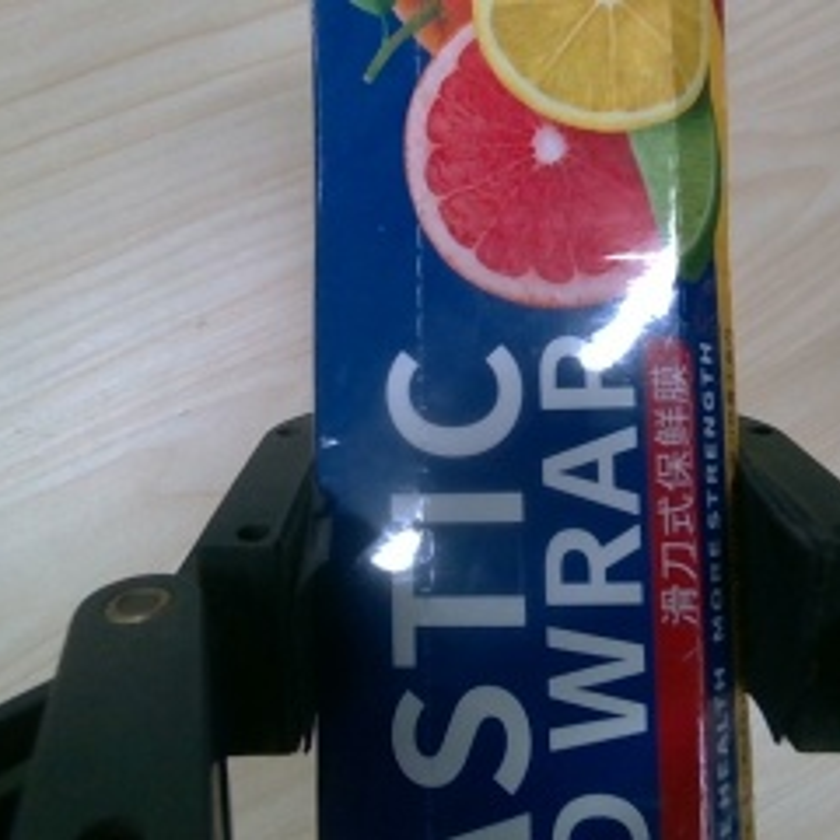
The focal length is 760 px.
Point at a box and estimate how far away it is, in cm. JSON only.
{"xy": [533, 708], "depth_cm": 7.0}
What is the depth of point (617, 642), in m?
0.070
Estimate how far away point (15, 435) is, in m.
0.213
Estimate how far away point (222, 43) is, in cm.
23.2
